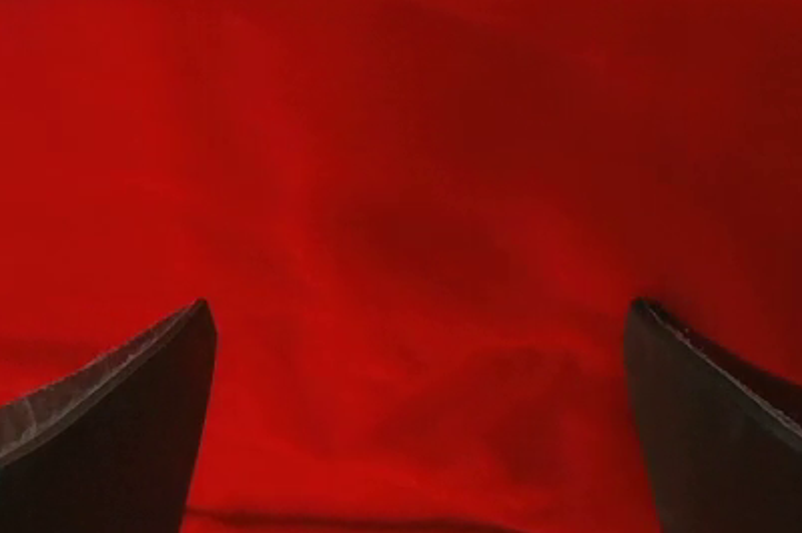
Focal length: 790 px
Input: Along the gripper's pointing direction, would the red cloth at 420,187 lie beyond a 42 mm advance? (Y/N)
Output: N
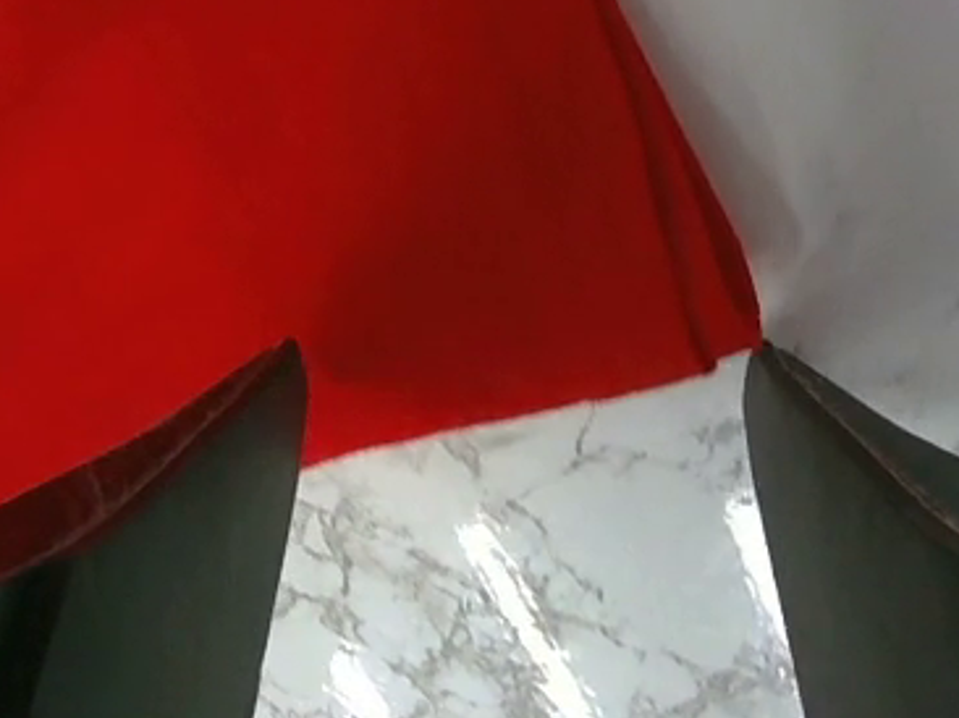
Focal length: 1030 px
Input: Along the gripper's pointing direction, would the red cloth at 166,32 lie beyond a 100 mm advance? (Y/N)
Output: N
